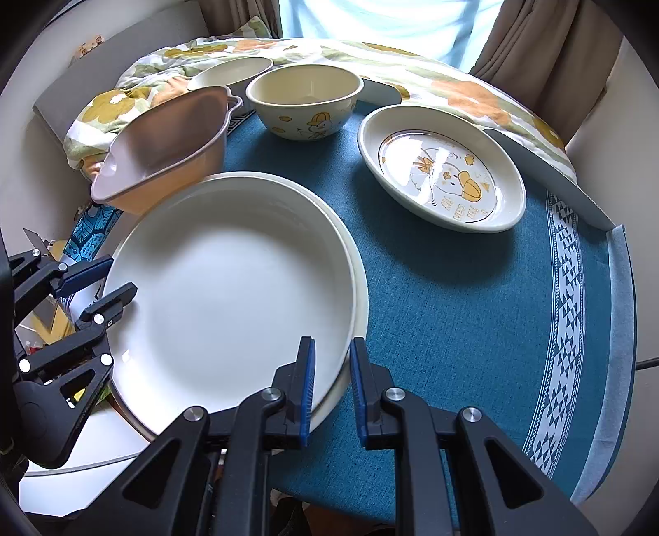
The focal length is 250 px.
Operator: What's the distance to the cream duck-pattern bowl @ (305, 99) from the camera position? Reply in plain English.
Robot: Maybe 21.9 cm.
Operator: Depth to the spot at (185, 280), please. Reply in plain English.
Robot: About 16.1 cm.
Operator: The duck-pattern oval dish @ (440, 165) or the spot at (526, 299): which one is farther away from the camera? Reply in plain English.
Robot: The duck-pattern oval dish @ (440, 165) lies farther out.
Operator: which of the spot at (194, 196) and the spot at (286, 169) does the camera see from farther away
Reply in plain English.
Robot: The spot at (286, 169), I'd say.
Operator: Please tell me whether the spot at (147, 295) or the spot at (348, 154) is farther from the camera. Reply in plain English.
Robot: I'd go with the spot at (348, 154).
